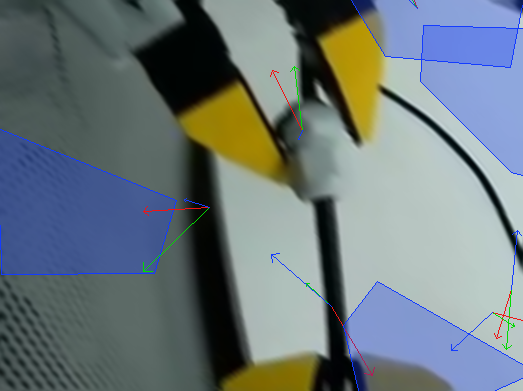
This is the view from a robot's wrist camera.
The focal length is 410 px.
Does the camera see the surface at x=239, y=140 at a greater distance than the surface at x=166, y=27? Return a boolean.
true
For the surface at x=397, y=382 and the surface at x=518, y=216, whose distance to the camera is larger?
the surface at x=518, y=216
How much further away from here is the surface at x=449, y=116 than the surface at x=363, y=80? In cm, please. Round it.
about 28 cm
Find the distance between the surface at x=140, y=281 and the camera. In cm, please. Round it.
about 24 cm
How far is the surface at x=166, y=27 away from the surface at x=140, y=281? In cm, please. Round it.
about 18 cm
